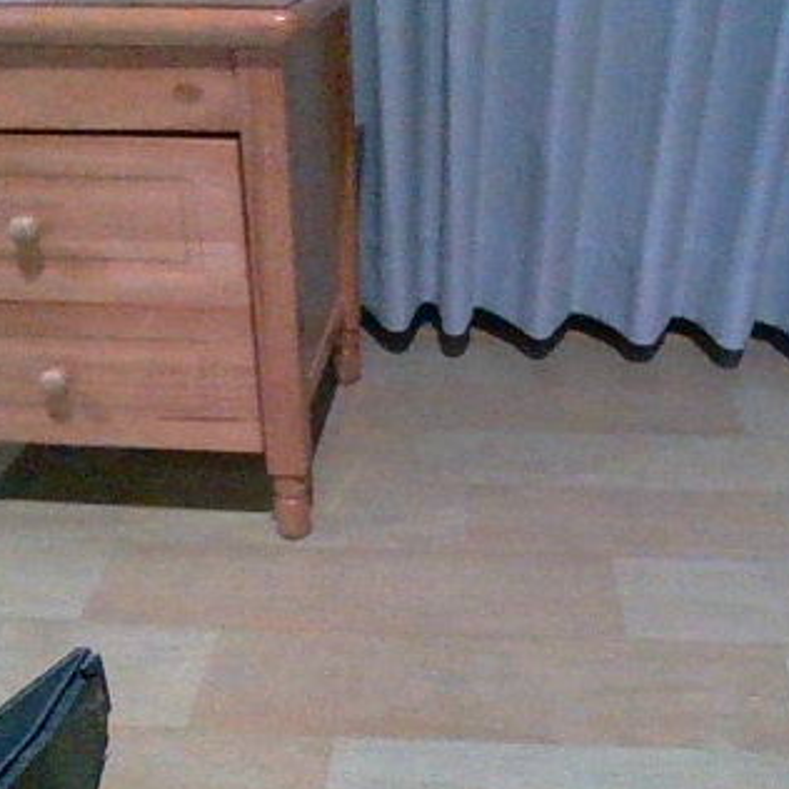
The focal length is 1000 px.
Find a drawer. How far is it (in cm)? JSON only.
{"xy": [116, 218], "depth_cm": 82.7}
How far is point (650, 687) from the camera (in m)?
0.86
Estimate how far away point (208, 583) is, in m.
0.97
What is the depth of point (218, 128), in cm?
78.4
